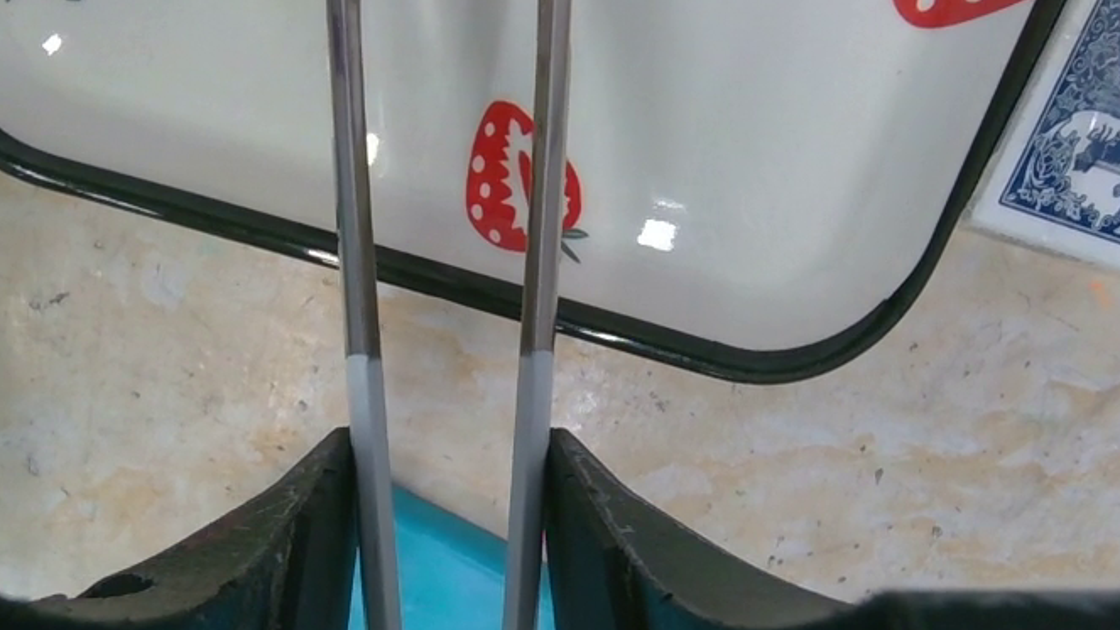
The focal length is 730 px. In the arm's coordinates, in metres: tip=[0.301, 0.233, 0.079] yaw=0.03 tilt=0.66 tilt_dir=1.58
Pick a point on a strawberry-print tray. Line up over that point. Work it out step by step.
Strawberry-print tray: at (803, 63)
Where the gripper would land: (453, 368)
Offset right in the image ≈ 0.090 m
Offset up in the image ≈ 0.083 m
Image right, in the arm's axes = (cos(yaw), sin(yaw)) = (cos(0.03), sin(0.03)) = (1.000, 0.030)
Image up, in the arm's axes = (-sin(yaw), cos(yaw)) = (-0.030, 1.000)
Move = offset right × image right + offset up × image up = 0.090 × (1.000, 0.030) + 0.083 × (-0.030, 1.000) = (0.088, 0.086) m
Goal = tip + move = (0.301, 0.233) + (0.088, 0.086) = (0.389, 0.319) m
Length of the move = √(0.088² + 0.086²) = 0.123 m
Already lined up (within 0.02 m)? 0.123 ≥ 0.02, so no
